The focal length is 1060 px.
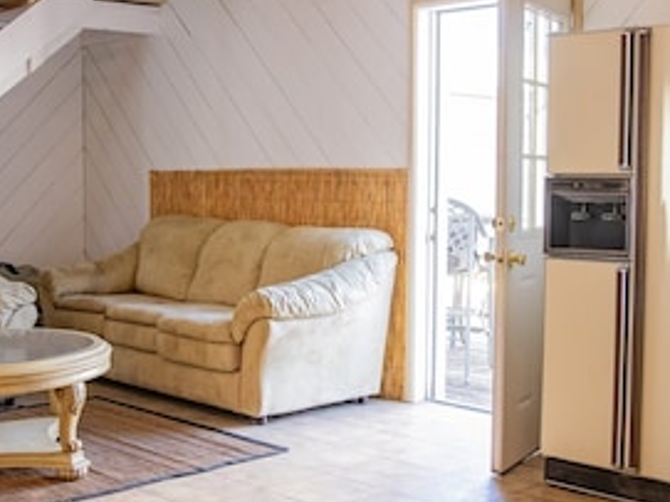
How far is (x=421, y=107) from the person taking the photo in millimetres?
5464

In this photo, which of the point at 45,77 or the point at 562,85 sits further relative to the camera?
the point at 45,77

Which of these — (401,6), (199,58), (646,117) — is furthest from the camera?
(199,58)

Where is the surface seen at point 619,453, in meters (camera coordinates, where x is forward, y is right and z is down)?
(3.88, 1.05, 0.75)

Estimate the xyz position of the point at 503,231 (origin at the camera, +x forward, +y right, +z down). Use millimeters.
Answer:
(4136, 660, -77)

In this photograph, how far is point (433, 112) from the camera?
550 centimetres

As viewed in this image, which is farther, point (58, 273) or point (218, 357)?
point (58, 273)

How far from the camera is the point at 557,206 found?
4.04 metres

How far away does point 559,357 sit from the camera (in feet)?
13.3

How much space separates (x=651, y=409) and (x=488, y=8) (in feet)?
7.90

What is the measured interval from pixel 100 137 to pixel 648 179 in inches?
196

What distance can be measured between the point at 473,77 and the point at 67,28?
115 inches

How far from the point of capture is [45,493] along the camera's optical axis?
13.2 ft

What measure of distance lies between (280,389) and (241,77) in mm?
2307

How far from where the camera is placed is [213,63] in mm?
6807

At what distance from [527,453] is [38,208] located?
4.57 m

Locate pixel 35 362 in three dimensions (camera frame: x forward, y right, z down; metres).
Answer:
(4.08, -1.15, 0.43)

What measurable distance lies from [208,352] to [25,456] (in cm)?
123

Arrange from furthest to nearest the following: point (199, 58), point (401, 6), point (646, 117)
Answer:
point (199, 58)
point (401, 6)
point (646, 117)

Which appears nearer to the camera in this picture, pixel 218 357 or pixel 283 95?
pixel 218 357

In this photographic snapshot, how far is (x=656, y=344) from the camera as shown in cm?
379

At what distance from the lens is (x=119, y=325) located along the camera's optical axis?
232 inches

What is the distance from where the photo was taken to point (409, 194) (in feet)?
18.1
